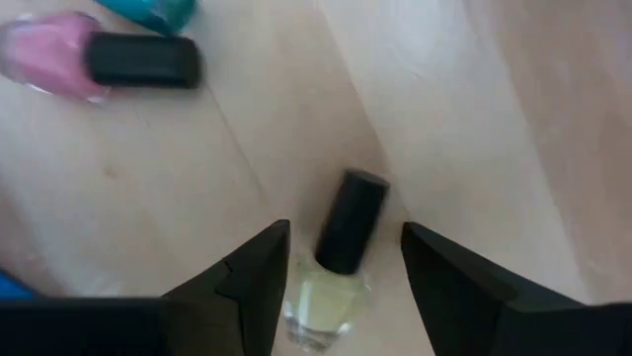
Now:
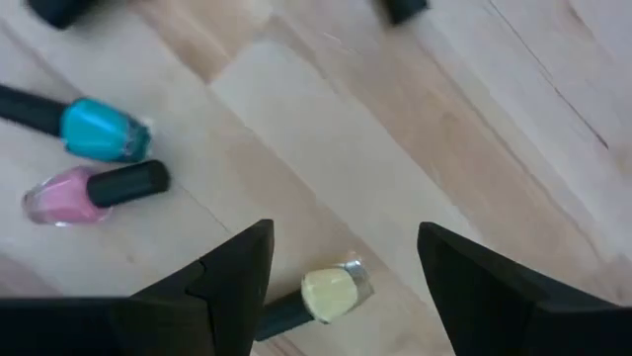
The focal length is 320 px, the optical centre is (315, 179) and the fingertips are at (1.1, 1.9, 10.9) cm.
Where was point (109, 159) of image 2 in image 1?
[132, 18]
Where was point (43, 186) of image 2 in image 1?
[22, 23]
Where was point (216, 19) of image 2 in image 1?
out of view
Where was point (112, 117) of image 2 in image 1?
out of view
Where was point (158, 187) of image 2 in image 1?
[181, 79]
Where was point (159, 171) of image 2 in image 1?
[190, 57]
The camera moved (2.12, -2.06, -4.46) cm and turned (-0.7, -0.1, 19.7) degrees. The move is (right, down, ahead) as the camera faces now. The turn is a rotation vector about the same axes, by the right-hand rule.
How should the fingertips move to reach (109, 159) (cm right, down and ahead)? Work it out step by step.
Match in image 1: (132, 18)
Lens distortion: small
Corrected for the turn = (132, 18) rotated by (0.7, 0.1, -19.7) degrees = (87, 85)
Parallax in y = 85 - 159 = -74 px
Pixels from centre = 85 - 179 = -94 px
Depth = (focal length · move down - pixels from centre · move ahead) / parallax = (320 · (-2.06) - (-94) · (-4.46)) / (-74) = (-659.2 - 419.24) / (-74) = -1078.44 / (-74) = 14.6 cm
Right of the camera = (x - centre x) · depth / focal length = (109 - 315) · 14.6 / 320 = -9.4 cm
Down from the camera = (y - centre y) · depth / focal length = (159 - 179) · 14.6 / 320 = -0.9 cm
Offset = (right, down, depth) - fingertips = (-9.4, -0.9, 14.6) - (1.1, 1.9, 10.9) = (-10.5, -2.8, 3.7) cm
Between the fingers? no
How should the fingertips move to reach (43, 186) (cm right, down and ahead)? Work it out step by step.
Match in image 1: (22, 23)
Lens distortion: small
Corrected for the turn = (22, 23) rotated by (0.7, 0.1, -19.7) degrees = (-14, 127)
Parallax in y = 127 - 186 = -59 px
Pixels from centre = 127 - 179 = -52 px
Depth = (focal length · move down - pixels from centre · move ahead) / parallax = (320 · (-2.06) - (-52) · (-4.46)) / (-59) = (-659.2 - 231.92) / (-59) = -891.12 / (-59) = 15.1 cm
Right of the camera ≈ -13.0 cm
Down from the camera ≈ 0.3 cm
Offset = (right, down, depth) - fingertips = (-13.0, 0.3, 15.1) - (1.1, 1.9, 10.9) = (-14.1, -1.6, 4.2) cm
Between the fingers? no
